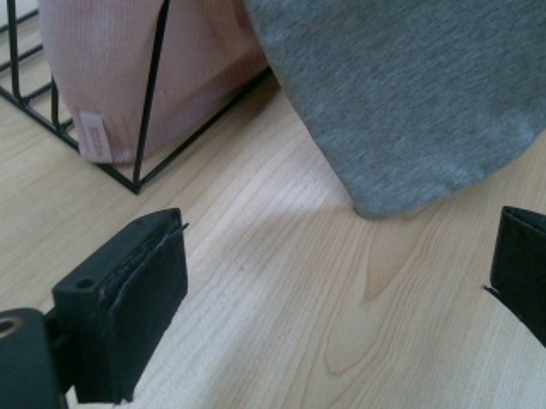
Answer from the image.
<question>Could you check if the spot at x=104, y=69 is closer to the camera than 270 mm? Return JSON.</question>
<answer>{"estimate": true}</answer>
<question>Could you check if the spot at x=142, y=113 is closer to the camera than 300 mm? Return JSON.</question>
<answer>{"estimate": true}</answer>
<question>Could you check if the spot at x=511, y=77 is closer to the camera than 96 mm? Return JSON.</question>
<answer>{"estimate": false}</answer>
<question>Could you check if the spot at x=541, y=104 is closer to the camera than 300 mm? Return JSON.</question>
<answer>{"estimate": true}</answer>
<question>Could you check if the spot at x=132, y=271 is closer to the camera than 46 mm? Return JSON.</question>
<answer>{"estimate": false}</answer>
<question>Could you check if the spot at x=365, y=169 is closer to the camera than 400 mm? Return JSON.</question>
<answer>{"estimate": true}</answer>
